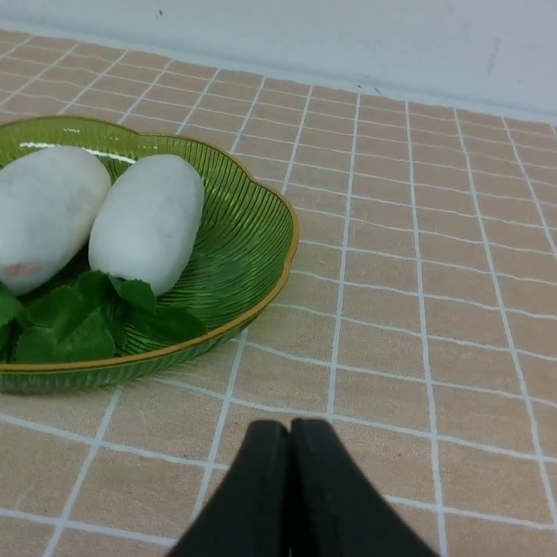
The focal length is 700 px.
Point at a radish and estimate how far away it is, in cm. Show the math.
Location: (146, 225)
Endpoints: (105, 200), (195, 237)
Apparent size = sqrt((195 - 105)^2 + (237 - 200)^2) = 97 px
Real size: about 5.1 cm
Distance = focal length * real size / apparent size = 700 * 5.1 / 97 = 36.8 cm
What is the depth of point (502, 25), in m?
0.682
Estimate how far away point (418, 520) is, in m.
0.286
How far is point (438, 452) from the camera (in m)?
0.318
